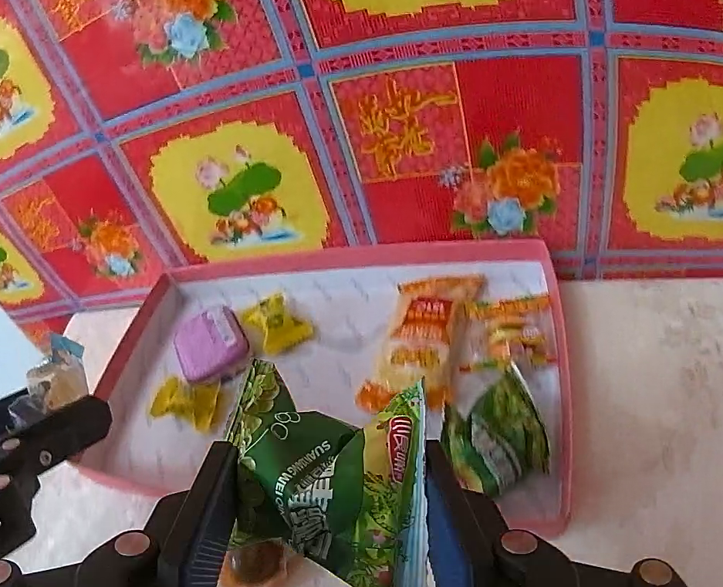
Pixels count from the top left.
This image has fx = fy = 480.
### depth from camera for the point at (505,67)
The depth is 20.8 centimetres.

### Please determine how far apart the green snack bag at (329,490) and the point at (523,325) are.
Looks like 17.2 centimetres.

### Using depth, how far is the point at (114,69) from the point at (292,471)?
Approximately 25.1 centimetres.

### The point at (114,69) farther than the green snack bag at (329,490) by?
It's 12.8 centimetres farther away.

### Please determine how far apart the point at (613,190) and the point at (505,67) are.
Somewhere around 9.7 centimetres.

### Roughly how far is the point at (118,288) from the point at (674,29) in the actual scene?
I get 43.8 centimetres.

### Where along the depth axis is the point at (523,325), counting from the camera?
24.2 centimetres or so.

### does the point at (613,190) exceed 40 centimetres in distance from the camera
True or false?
False.

